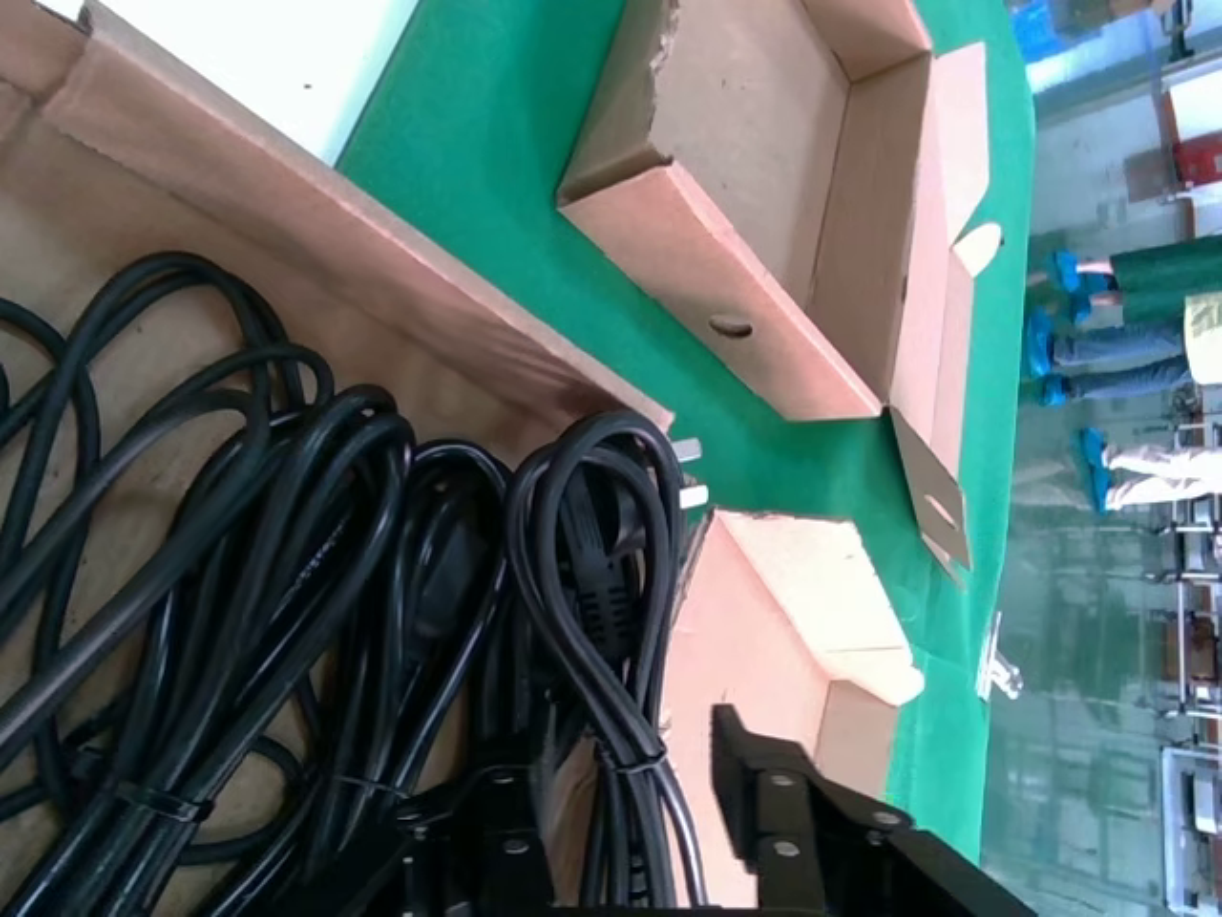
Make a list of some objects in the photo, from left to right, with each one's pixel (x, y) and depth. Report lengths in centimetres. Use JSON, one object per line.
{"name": "open cardboard box", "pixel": [115, 151], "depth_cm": 17.0}
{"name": "black power cable", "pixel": [264, 696], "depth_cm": 16.4}
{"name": "open cardboard box", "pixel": [789, 623], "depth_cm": 34.6}
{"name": "open cardboard box", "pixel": [795, 182], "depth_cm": 40.6}

